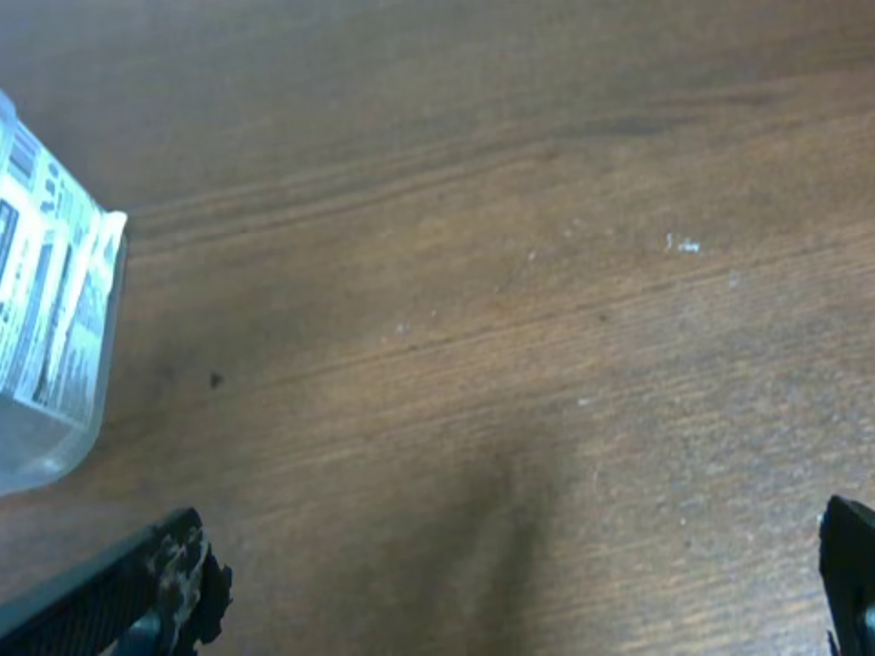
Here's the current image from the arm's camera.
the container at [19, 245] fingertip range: 17.7 cm
